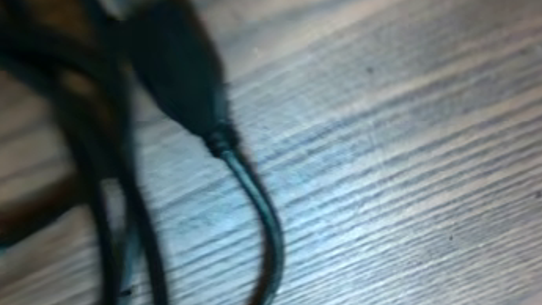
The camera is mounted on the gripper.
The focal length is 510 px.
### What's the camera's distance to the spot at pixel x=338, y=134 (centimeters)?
13.1 centimeters

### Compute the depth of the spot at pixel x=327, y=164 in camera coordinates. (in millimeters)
135 millimeters

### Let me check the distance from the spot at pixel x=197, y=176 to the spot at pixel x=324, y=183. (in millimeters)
34 millimeters

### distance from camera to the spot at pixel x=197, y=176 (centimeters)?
12.7 centimeters

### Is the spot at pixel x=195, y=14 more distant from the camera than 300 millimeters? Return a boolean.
false

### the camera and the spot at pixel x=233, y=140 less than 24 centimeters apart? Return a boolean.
true

